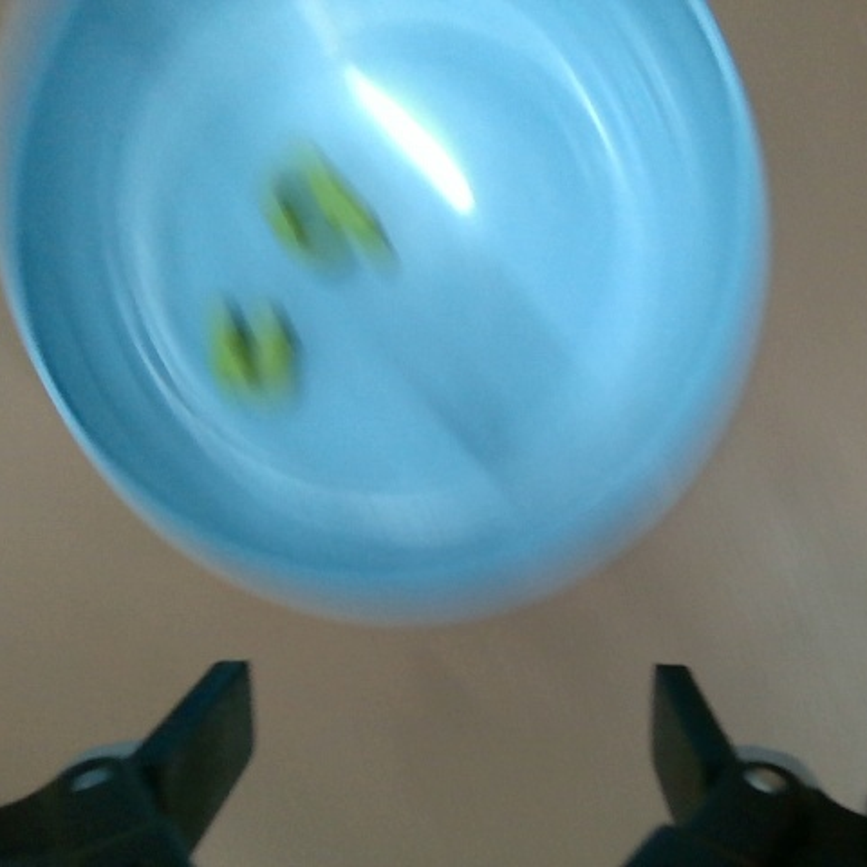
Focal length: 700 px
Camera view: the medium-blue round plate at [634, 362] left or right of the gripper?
right
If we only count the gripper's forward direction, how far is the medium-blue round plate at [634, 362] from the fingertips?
0.041 m
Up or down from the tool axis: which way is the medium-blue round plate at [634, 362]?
up
